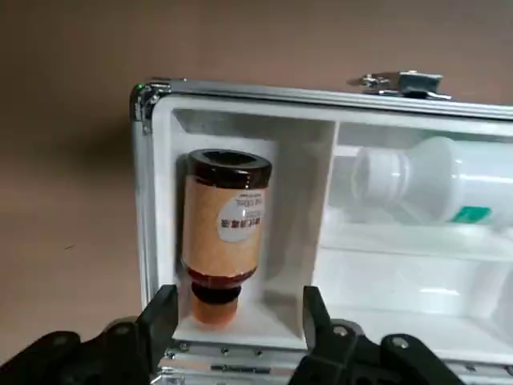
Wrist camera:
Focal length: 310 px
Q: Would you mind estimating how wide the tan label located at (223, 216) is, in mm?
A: Approximately 40 mm
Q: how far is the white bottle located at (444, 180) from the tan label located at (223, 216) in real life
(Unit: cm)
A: Approximately 10.7 cm
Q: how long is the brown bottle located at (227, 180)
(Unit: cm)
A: Approximately 10.2 cm
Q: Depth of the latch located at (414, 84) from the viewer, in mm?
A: Approximately 133 mm
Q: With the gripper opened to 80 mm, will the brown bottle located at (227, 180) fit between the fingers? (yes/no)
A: Yes
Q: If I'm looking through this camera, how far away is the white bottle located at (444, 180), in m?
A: Approximately 0.147 m
